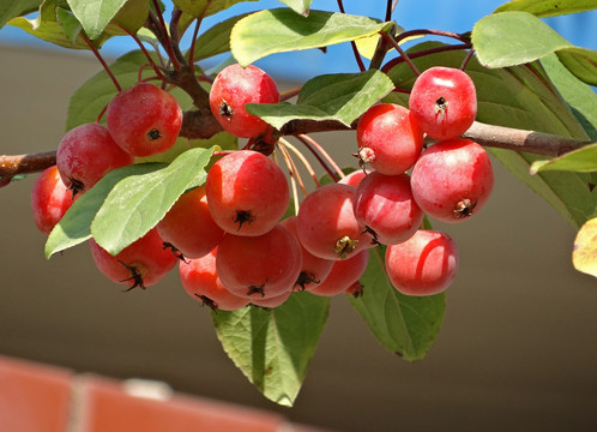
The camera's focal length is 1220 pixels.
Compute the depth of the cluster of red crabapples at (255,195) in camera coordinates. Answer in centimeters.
34.1

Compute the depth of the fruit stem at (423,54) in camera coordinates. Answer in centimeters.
38.5

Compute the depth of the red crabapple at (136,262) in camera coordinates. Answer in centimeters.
37.7

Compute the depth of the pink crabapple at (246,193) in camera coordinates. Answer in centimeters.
33.6

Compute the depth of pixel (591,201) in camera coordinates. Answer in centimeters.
39.4

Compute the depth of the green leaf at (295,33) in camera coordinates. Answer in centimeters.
34.1

